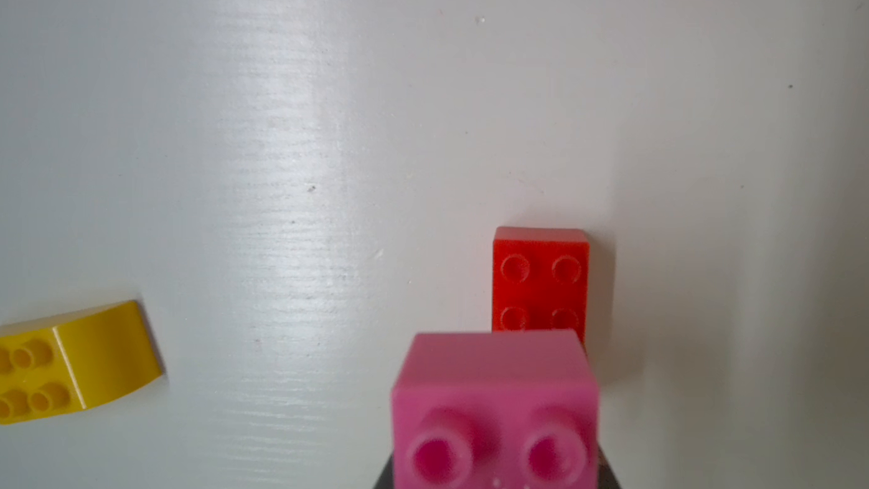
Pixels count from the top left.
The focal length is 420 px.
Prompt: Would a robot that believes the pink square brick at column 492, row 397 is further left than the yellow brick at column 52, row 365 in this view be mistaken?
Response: Yes

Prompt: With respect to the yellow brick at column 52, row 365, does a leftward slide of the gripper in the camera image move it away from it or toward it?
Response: Toward it

